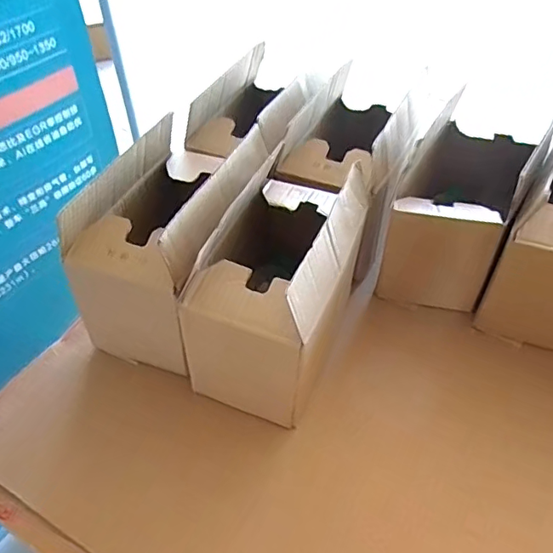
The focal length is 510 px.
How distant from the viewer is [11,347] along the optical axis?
0.936 m

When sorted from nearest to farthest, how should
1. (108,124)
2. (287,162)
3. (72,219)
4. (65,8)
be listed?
1. (72,219)
2. (287,162)
3. (65,8)
4. (108,124)

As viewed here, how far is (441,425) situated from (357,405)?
0.318 ft

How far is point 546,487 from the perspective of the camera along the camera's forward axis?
0.537 metres

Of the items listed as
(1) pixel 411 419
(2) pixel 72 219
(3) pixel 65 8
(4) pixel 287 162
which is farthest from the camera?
(3) pixel 65 8

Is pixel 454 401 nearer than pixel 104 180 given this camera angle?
No

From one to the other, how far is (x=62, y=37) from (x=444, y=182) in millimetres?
628

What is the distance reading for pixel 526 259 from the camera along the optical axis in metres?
0.564

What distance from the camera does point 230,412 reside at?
59.0cm

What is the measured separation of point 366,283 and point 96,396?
0.387m

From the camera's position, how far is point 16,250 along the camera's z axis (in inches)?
33.95

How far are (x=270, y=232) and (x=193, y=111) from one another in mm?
185

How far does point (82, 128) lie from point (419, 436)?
721 millimetres

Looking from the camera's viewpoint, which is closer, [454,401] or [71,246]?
[71,246]

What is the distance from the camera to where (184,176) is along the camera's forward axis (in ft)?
2.054

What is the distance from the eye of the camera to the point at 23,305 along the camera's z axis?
36.23 inches

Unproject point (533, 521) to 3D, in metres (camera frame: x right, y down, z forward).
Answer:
(0.262, 0.250, 0.517)

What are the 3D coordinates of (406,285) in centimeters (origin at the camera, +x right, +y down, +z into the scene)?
(17.3, 1.2, 67.4)

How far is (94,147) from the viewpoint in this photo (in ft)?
2.981

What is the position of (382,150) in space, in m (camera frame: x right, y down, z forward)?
(0.124, -0.148, 0.596)

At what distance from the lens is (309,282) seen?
460mm

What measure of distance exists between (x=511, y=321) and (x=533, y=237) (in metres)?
0.126

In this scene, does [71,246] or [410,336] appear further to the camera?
[410,336]
